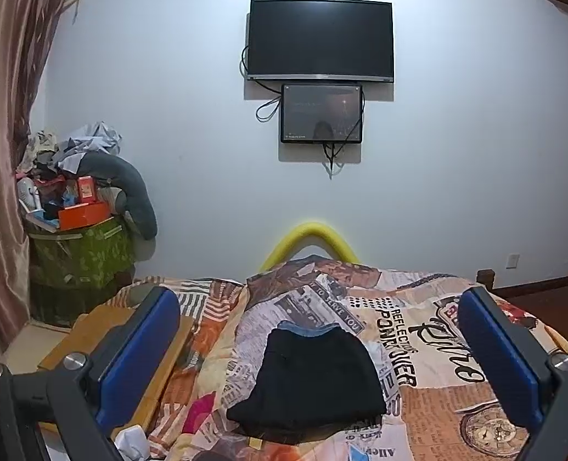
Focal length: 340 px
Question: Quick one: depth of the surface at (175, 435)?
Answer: 557 millimeters

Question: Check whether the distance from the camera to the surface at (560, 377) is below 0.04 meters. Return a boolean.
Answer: false

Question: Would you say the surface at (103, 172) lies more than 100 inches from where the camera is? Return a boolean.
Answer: false

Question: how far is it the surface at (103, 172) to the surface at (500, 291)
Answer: 2402 millimeters

